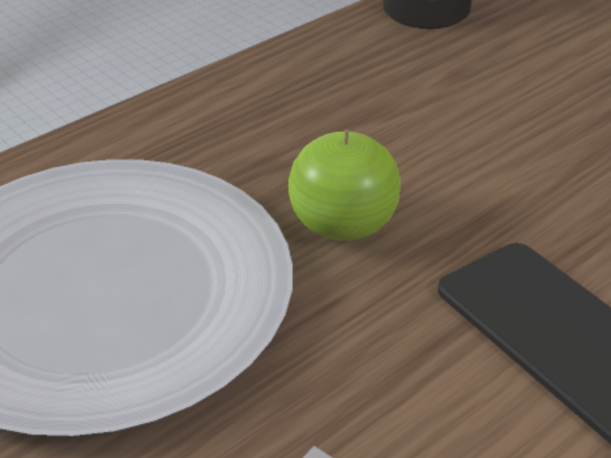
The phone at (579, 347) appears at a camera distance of 0.559 metres.
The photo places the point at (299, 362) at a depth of 0.557 metres.
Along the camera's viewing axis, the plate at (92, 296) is 0.591 metres out.
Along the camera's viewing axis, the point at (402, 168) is 0.706 metres out.
